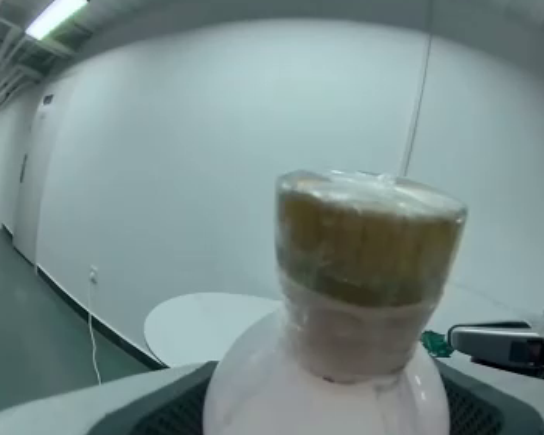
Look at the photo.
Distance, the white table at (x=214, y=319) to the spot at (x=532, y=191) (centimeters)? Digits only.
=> 134.4
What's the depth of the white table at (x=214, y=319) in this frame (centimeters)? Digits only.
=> 69.9
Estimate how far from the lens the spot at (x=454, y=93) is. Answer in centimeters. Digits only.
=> 78.2
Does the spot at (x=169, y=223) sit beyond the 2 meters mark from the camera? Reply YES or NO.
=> NO
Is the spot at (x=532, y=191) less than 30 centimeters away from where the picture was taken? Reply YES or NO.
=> NO
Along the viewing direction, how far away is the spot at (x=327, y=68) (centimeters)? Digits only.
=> 100.8
